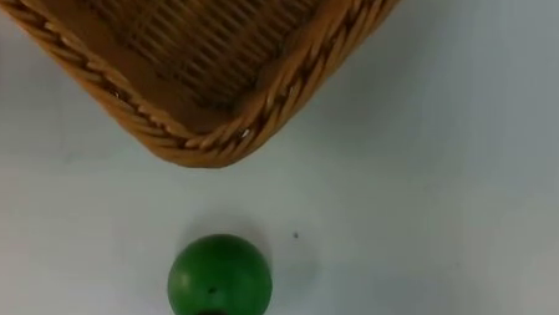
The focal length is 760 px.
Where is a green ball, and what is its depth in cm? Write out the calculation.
Position in the image: (218, 283)
Edge pixels: (170, 273), (271, 291)
Size in the image = sqrt((271 - 170)^2 + (291 - 273)^2) = 103 px
Actual size ≈ 4.2 cm
Distance = focal length * actual size / size in the image = 760 * 4.2 / 103 = 31.0 cm
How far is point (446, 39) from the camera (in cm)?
35.4
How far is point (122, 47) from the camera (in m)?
0.335
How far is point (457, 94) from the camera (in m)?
0.349
